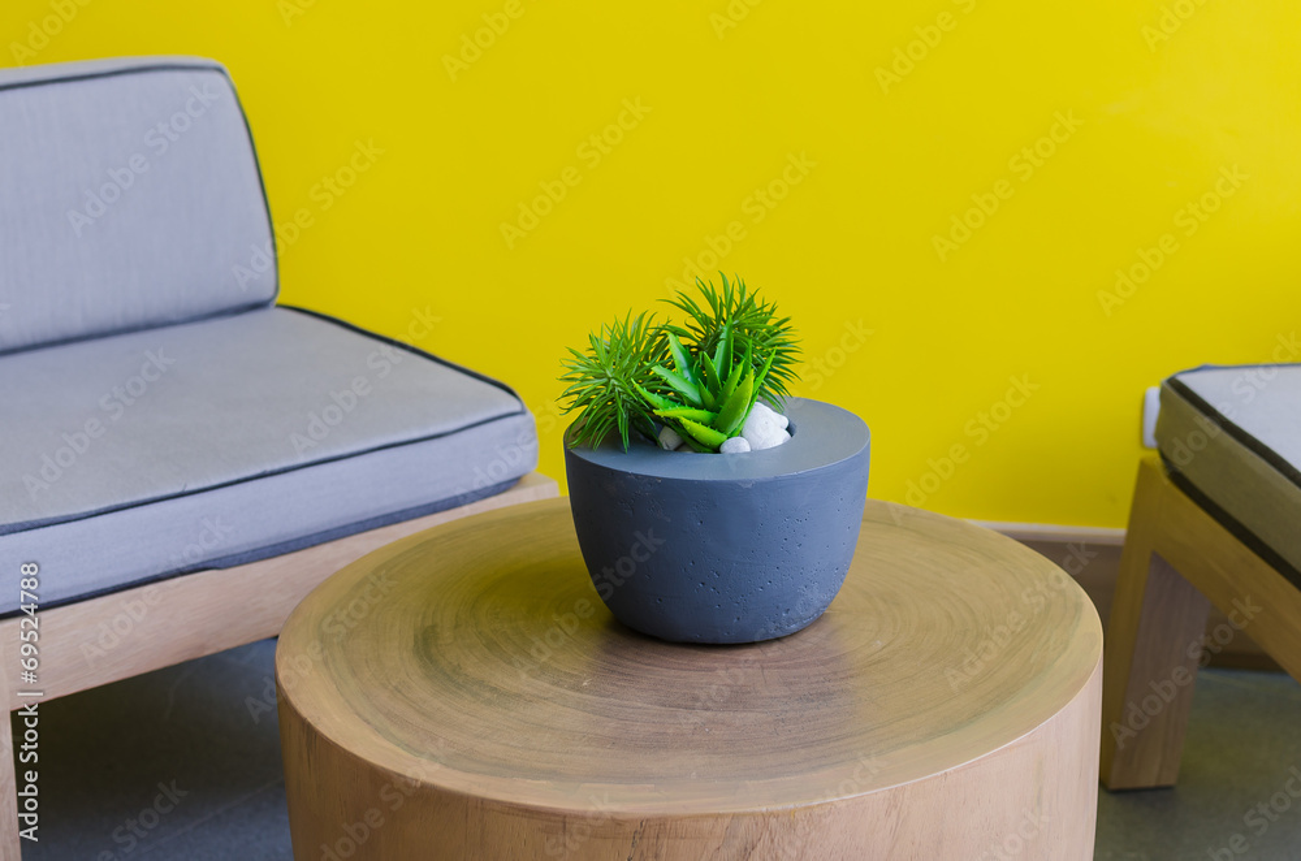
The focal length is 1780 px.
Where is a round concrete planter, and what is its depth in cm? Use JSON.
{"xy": [724, 528], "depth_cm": 114.6}
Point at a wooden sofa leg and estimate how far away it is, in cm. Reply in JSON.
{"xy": [1149, 653], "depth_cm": 168.1}
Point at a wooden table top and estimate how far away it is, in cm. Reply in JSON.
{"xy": [674, 713], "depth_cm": 111.3}
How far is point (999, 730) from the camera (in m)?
1.079
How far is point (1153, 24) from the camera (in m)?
1.833
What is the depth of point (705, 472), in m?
1.146
